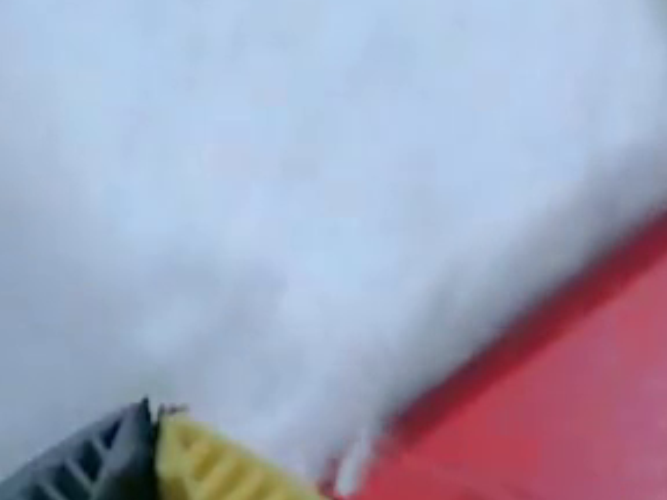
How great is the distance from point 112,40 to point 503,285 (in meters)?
0.058

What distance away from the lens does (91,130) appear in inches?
4.96

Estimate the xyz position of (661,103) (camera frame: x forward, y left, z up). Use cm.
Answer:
(13.6, -4.0, 1.8)

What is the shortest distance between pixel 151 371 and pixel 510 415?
0.148ft

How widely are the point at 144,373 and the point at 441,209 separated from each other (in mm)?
43

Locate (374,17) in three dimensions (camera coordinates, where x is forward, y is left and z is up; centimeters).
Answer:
(12.8, -0.5, 2.8)

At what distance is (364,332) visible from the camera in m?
0.136

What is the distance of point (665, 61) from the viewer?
13.5 centimetres

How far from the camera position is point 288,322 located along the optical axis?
0.134m

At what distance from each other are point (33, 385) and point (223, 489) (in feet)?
0.109

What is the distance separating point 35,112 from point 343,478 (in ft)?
0.198

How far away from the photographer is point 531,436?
13.3 centimetres

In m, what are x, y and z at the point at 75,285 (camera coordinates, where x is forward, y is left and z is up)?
(0.129, 0.033, -0.005)

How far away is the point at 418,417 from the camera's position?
0.442ft

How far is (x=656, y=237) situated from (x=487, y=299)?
2.2cm

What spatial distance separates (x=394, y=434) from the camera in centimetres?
13.5

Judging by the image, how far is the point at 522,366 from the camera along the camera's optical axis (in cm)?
13.1

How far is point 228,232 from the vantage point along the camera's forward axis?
0.131 meters
